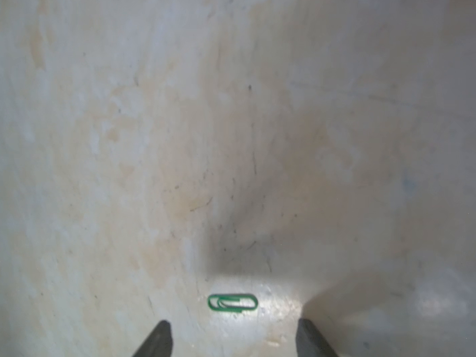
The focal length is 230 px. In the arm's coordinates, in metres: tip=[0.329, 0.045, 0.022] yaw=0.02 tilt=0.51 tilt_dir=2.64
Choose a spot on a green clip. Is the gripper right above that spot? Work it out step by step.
Green clip: pixel (232, 302)
Spot straight below the gripper: (246, 310)
Error right in the image ≈ -0.007 m
Error up in the image ≈ 0.001 m
Image right, in the arm's axes = (cos(yaw), sin(yaw)) = (cos(0.02), sin(0.02)) = (1.000, 0.020)
Image up, in the arm's axes = (-sin(yaw), cos(yaw)) = (-0.020, 1.000)
Move = error right · image right + error up · image up = -0.007 · (1.000, 0.020) + 0.001 · (-0.020, 1.000) = (-0.007, 0.001) m
New position = tip + move = (0.329, 0.045) + (-0.007, 0.001) = (0.322, 0.046) m
Length of the move = √((-0.007)² + 0.001²) = 0.007 m
Lined up (within 0.02 m)? 0.007 < 0.02, so yes
